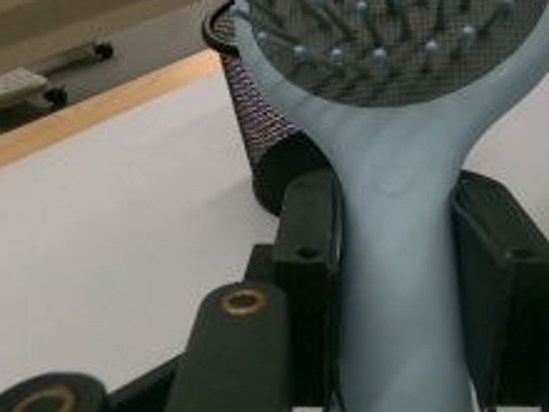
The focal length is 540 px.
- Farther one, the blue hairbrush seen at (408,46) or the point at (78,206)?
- the point at (78,206)
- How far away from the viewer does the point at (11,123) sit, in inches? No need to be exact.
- 71 in
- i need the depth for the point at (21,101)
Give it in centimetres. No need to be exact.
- 183 cm
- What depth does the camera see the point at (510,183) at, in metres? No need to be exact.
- 0.27 m
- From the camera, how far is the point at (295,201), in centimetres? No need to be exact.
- 10 cm
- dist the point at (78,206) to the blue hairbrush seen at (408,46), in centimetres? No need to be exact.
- 28 cm
